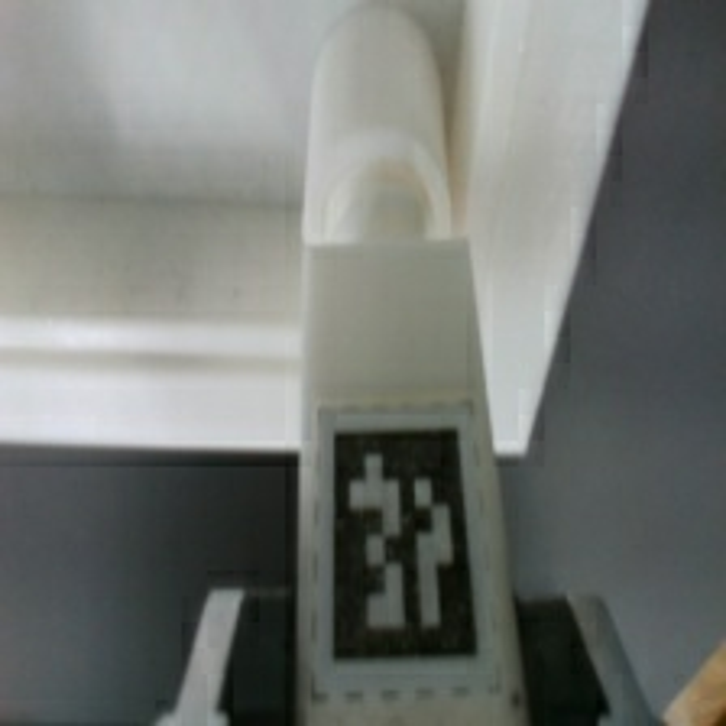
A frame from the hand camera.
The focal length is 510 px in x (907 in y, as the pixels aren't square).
Where along the depth axis is pixel (633, 59), counting from the camera? Use a full sentence.
The depth of pixel (633, 59) is 12.7 cm.
depth from camera for pixel (183, 429)
Use a full sentence.
Measured from the camera, pixel (183, 429) is 14.4 cm away.
Depth reading at pixel (225, 95)? Use a full sentence.
The photo places pixel (225, 95) at a depth of 12.9 cm.
Which one's nearer, pixel (416, 170) or pixel (293, 286)? Use a full sentence.
Depth-wise, of pixel (416, 170) and pixel (293, 286), the nearer is pixel (416, 170).
depth from camera for pixel (234, 422)
Use a full sentence.
Judging by eye, pixel (234, 422) is 14.4 cm from the camera.
From this vantage point, how far off is pixel (82, 636)? Use a full sentence.
Pixel (82, 636) has a depth from the camera of 29.8 cm.
